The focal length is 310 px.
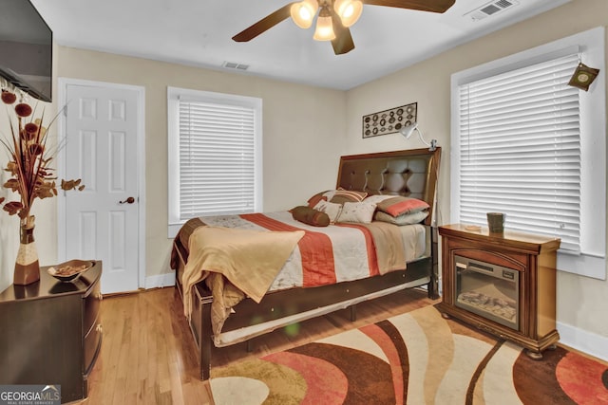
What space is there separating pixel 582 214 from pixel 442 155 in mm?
1312

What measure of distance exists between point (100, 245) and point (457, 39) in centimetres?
417

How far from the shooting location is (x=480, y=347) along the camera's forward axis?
2.23 m

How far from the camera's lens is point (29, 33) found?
77.5 inches

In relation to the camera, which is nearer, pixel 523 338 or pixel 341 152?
pixel 523 338

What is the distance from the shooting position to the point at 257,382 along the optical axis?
1.87m

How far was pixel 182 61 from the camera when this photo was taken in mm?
3500

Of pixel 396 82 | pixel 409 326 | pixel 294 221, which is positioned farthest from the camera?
pixel 396 82

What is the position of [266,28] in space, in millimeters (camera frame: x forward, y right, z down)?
(1998, -242, -1123)

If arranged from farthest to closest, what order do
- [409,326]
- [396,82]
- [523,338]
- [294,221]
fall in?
[396,82]
[294,221]
[409,326]
[523,338]

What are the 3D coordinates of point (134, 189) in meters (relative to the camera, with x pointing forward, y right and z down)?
(3.40, -1.86, -0.15)

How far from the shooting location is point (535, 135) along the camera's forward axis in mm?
2500

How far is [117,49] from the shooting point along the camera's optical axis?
3189 mm

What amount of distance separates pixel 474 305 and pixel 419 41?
2475 mm

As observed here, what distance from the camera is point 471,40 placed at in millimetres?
2969

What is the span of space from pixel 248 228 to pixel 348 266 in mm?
929

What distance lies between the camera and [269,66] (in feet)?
12.2

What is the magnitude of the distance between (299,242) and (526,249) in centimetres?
156

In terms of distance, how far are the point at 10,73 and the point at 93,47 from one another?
5.64 ft

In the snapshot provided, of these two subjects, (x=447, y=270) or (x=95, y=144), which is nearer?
(x=447, y=270)

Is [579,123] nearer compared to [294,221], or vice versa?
[579,123]

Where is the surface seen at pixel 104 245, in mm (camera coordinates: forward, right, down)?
(3291, -2117, 455)

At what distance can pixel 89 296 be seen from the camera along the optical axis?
1.77 metres
